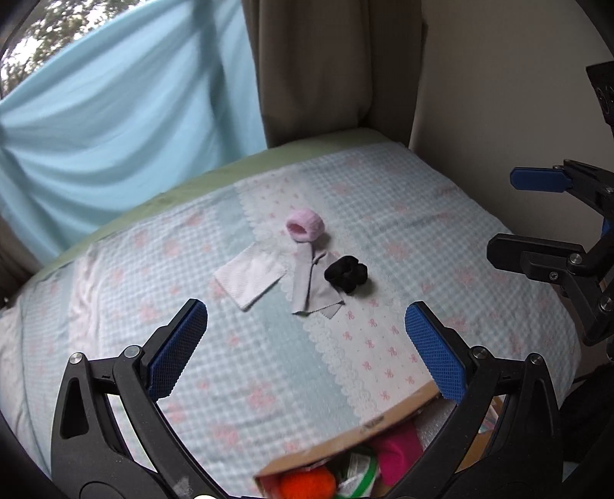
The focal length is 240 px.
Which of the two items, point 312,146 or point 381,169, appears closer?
point 381,169

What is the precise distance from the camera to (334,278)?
391mm

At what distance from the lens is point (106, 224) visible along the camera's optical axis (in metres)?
0.54

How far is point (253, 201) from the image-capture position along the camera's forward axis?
553 millimetres

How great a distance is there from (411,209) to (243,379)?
19.38 inches

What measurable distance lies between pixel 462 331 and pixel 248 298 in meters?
0.40

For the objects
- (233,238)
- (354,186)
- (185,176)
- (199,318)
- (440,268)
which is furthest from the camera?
(185,176)

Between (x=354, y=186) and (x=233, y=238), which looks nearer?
(x=233, y=238)

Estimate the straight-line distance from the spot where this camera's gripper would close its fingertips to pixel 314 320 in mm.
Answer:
271

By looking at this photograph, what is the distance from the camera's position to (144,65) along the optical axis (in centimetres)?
46.4

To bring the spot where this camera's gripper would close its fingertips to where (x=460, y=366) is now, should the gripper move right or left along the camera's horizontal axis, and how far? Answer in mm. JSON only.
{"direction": "right", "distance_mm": 53}

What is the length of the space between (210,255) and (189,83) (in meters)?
0.59

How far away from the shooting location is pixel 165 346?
2.82 inches

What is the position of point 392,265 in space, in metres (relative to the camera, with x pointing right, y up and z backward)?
(0.164, -0.059, -0.431)

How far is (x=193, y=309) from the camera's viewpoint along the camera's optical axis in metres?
0.10

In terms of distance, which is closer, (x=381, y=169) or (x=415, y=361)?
(x=415, y=361)

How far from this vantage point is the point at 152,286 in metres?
0.41

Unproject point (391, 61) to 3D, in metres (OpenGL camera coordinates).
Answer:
(0.281, 0.576, -0.596)

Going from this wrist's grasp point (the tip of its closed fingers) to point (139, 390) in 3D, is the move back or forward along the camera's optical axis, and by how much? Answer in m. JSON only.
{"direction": "back", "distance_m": 0.084}

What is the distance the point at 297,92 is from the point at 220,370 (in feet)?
2.34

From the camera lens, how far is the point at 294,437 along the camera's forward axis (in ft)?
0.84

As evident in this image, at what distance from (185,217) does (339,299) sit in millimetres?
408

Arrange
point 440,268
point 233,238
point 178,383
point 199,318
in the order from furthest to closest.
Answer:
1. point 233,238
2. point 440,268
3. point 178,383
4. point 199,318

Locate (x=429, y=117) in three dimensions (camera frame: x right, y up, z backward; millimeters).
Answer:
(450, 430, -707)

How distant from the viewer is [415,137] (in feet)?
2.68

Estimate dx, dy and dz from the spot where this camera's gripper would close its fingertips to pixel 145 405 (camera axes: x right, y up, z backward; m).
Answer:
(-0.046, -0.014, 0.089)

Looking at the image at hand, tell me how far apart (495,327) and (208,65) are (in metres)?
1.05
